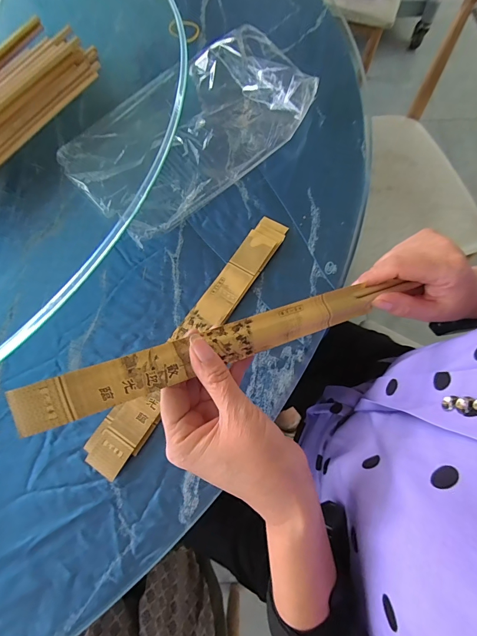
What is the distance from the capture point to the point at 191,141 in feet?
1.288

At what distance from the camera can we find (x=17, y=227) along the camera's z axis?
330mm

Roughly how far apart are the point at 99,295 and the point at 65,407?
0.159 meters

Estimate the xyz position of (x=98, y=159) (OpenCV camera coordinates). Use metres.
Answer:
(-0.162, -0.184, 0.386)

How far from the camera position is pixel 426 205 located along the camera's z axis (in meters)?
0.738

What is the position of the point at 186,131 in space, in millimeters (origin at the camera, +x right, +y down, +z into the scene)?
(-62, -226, 402)

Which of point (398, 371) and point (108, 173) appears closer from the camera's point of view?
point (398, 371)

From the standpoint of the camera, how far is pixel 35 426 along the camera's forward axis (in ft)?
0.664

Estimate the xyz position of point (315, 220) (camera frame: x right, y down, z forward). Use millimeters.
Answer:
(84, -106, 362)

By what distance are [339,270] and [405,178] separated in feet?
1.810

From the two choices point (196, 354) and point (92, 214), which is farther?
point (92, 214)

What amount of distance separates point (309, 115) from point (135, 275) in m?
0.292

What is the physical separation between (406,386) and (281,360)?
0.108 m

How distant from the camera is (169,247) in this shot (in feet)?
1.170

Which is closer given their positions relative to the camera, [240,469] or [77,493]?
[240,469]

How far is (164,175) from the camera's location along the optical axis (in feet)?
1.276

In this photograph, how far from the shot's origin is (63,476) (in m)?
0.282

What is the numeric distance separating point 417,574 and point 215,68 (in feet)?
1.656

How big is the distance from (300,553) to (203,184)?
1.157ft

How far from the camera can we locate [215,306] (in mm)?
322

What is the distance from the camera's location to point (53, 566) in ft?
0.850

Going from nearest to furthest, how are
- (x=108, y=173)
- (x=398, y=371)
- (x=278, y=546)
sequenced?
(x=278, y=546), (x=398, y=371), (x=108, y=173)

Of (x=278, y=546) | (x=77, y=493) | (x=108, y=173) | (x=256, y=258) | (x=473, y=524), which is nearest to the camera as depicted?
(x=473, y=524)
